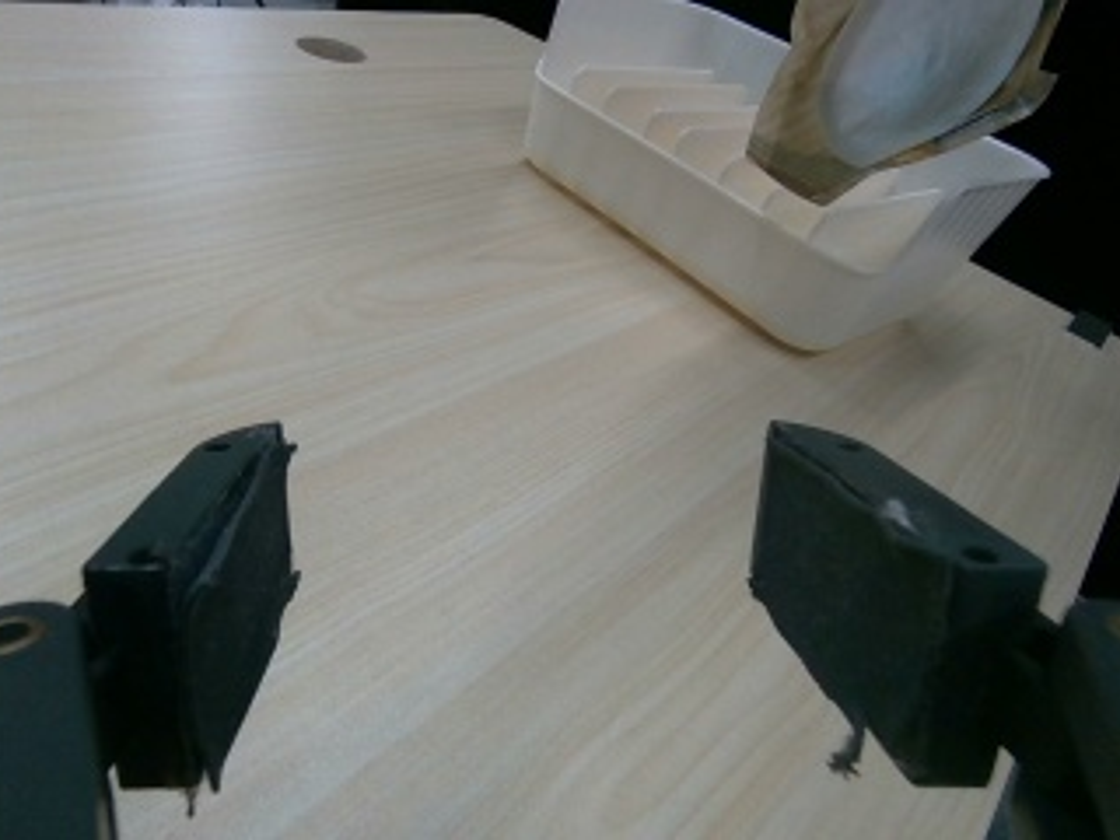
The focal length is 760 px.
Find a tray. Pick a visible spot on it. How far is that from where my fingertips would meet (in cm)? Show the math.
Where the fingertips would meet: at (530, 471), depth ≈ 11.4 cm
Tray: at (792, 264), depth ≈ 33.0 cm
Forward = object depth - fingertip depth = 33.0 - 11.4 = 21.6 cm
Right of the fingertips ≈ 13.3 cm
Down from the fingertips ≈ -7.6 cm
Straight-line distance = √(forward² + right² + down²) = √(21.6² + 13.3² + (-7.6)²) = 26.5 cm
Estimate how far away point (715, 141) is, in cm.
37.6
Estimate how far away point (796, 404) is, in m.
0.326
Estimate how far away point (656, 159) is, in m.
0.370
